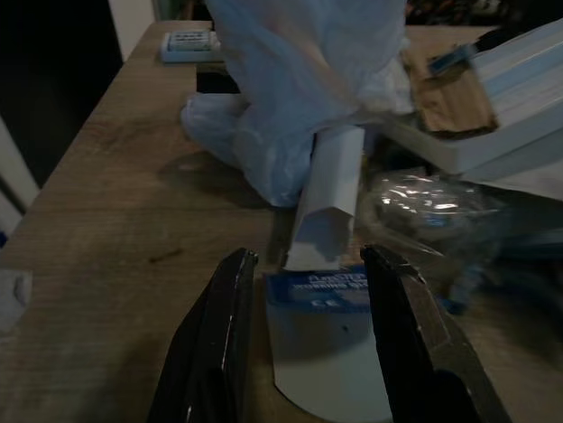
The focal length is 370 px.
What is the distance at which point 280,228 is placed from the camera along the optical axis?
21.2 centimetres

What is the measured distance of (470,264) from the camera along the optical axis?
0.19 metres

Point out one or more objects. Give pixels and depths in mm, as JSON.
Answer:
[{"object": "packet", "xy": [321, 344], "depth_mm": 151}]

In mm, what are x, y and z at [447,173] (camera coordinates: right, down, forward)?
(95, -21, 210)

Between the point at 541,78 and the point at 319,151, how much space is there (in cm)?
15.3

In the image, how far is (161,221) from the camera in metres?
0.21

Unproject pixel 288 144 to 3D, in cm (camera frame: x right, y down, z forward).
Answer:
(0.4, -3.7, 20.5)

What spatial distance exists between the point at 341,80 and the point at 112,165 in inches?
6.45

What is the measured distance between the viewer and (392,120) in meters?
0.24

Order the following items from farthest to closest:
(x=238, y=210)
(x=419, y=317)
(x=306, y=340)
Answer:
(x=238, y=210), (x=306, y=340), (x=419, y=317)

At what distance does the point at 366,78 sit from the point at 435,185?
0.226 feet

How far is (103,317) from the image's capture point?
164 millimetres

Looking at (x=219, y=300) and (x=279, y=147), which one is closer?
(x=219, y=300)

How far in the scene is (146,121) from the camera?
0.30 meters

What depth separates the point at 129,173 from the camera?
24.7 cm

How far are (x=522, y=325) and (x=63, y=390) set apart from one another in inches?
7.64

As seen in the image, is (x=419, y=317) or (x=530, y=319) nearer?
(x=419, y=317)

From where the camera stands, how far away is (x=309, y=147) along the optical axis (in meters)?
0.21
